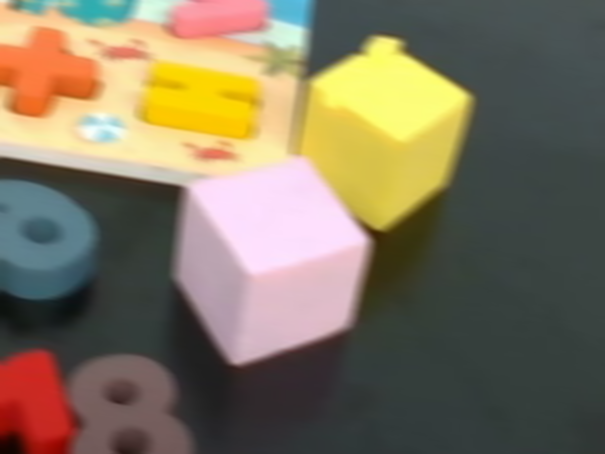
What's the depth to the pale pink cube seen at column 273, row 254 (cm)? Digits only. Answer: 26.7
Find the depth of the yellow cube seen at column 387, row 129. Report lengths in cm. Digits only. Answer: 30.6
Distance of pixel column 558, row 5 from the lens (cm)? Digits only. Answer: 42.5
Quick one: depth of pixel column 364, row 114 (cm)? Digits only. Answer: 30.9
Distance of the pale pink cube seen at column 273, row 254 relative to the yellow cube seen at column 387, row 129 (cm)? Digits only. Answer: 5.6
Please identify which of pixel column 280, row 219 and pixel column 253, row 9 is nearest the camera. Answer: pixel column 280, row 219
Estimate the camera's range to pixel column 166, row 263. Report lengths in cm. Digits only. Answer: 29.8
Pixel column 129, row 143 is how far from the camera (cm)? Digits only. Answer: 32.1
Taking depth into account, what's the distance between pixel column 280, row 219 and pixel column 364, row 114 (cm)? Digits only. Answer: 4.7
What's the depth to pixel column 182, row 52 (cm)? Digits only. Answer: 35.6
